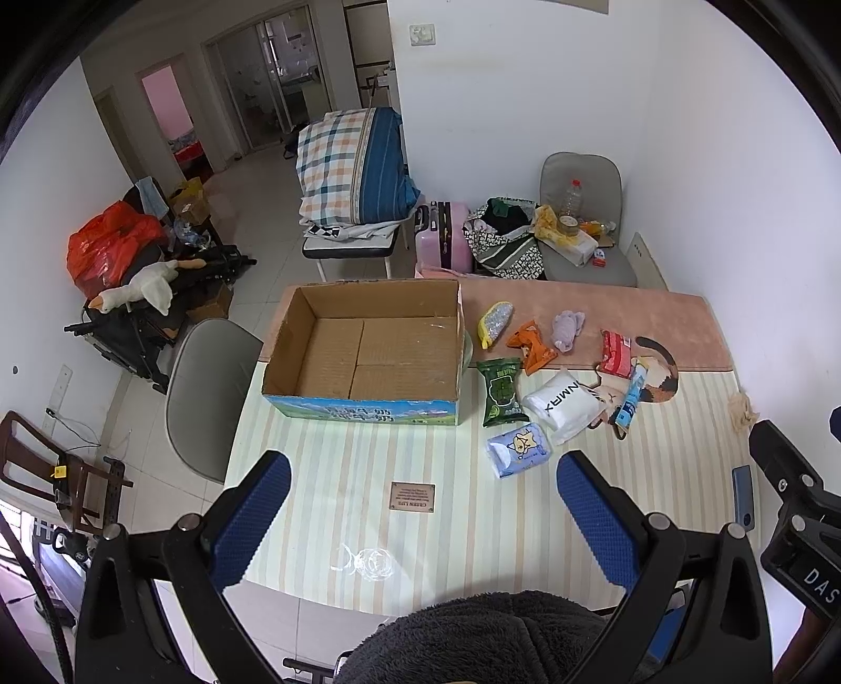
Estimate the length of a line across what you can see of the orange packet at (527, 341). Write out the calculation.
True span ≈ 8.9 cm
Endpoints: (518, 328), (544, 366)
Span in the image = √((544 - 518)² + (366 - 328)²) = 46 px
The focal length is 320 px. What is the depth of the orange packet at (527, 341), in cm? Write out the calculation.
Distance = focal length × true span / span in the image = 320 × 8.9 / 46 = 61.9 cm
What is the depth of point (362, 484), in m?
0.517
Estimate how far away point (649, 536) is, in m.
0.061
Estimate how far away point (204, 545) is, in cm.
5.9
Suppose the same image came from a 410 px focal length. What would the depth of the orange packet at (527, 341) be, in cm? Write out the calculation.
Distance = focal length × true span / span in the image = 410 × 8.9 / 46 = 79.3 cm
